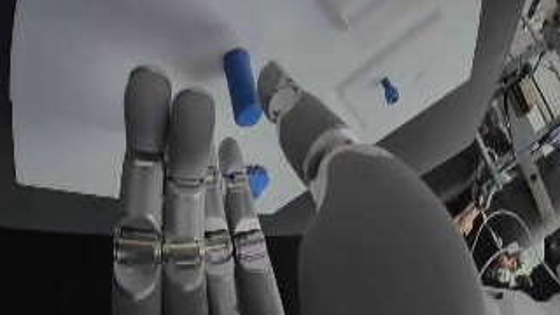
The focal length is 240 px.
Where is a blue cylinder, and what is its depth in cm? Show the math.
Position in the image: (247, 107)
Edge pixels: (233, 49), (250, 124)
Apparent size = √((250 - 233)² + (124 - 49)²) = 77 px
Actual size ≈ 4.2 cm
Distance = focal length × actual size / apparent size = 240 × 4.2 / 77 = 13.1 cm
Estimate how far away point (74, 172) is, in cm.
16.2
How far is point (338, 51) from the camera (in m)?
0.171
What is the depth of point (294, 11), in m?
0.132
